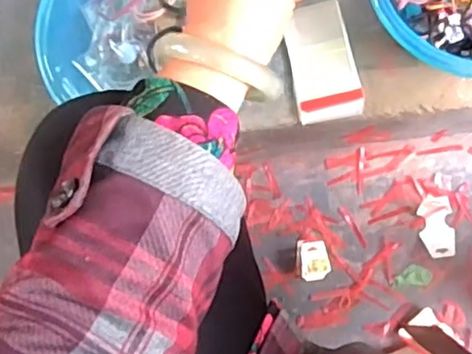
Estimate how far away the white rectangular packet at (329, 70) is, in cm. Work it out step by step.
Edges: (309, 5), (333, 120)
Actual size ≈ 12.3 cm
Apparent size = √((333 - 309)² + (120 - 5)²) = 117 px
Focal length ≈ 610 px
Distance = focal length · actual size / apparent size = 610 · 12.3 / 117 = 64.1 cm
